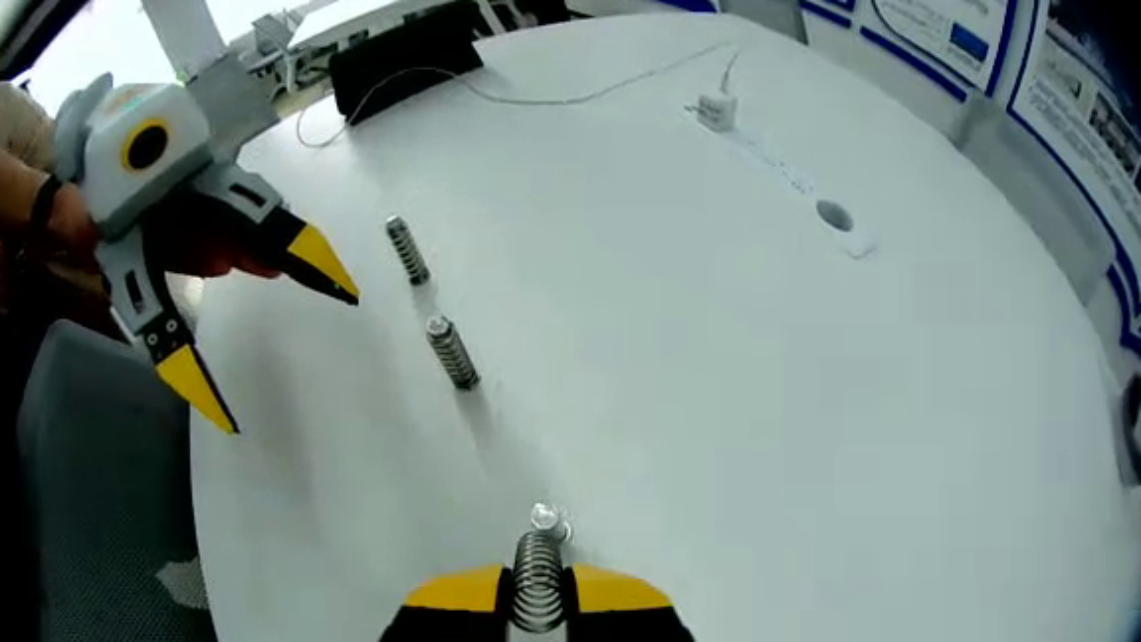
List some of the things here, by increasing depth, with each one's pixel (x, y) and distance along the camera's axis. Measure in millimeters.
white power adapter: [716, 111], 342 mm
black chair: [432, 48], 458 mm

